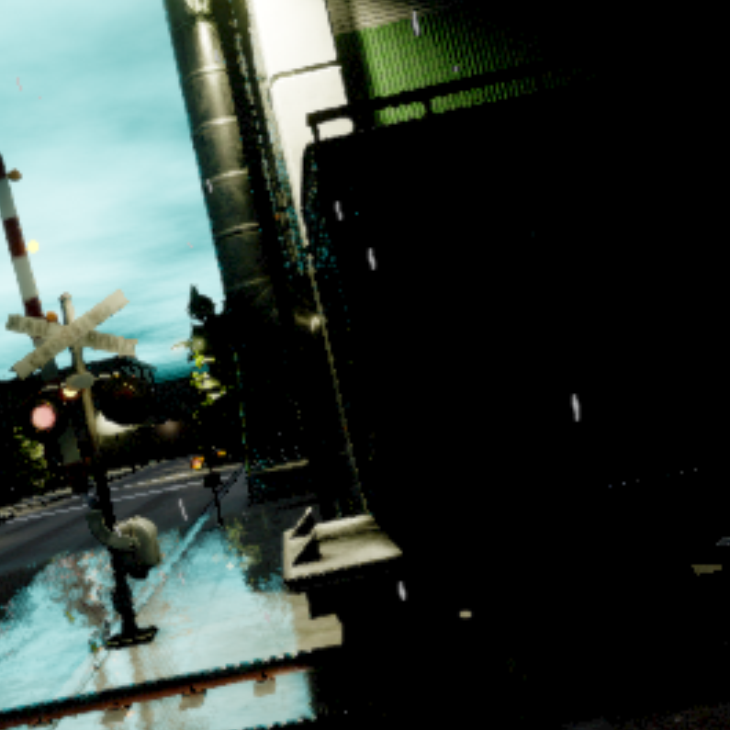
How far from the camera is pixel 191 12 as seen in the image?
13.2 m

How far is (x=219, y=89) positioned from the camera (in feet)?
43.1

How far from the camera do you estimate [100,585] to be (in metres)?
20.0

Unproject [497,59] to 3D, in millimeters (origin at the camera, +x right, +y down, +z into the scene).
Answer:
(1756, -4357, 12840)

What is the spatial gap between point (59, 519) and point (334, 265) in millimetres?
41864

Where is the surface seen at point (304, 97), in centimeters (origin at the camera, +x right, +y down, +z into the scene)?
(-93, -378, 1232)

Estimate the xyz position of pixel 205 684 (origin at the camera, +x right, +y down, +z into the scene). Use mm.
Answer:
(-1788, 3443, 9446)

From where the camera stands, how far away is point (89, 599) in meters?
18.4

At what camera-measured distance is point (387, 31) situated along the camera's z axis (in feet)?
41.7

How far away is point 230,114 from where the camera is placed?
1316cm

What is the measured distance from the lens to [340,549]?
317 inches

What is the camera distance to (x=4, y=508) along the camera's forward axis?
6704 cm

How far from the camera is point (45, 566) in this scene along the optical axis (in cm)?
2582
